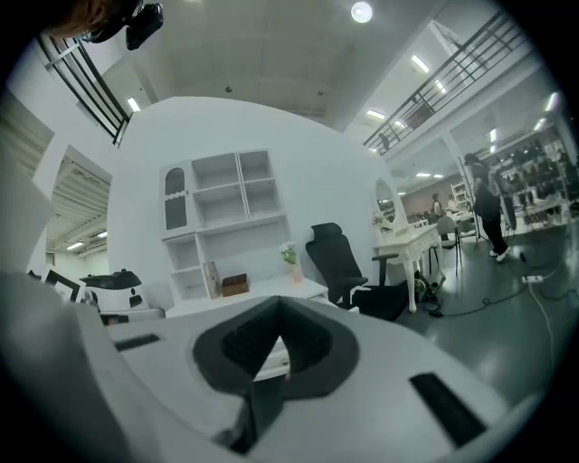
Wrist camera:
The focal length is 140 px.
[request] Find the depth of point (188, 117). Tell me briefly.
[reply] Looks like 1.17 m.
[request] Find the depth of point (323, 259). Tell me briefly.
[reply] Looks like 1.13 m.
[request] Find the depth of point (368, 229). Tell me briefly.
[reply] Looks like 1.48 m.
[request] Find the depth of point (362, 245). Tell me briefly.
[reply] Looks like 1.41 m.
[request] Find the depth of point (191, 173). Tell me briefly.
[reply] Looks like 0.92 m.
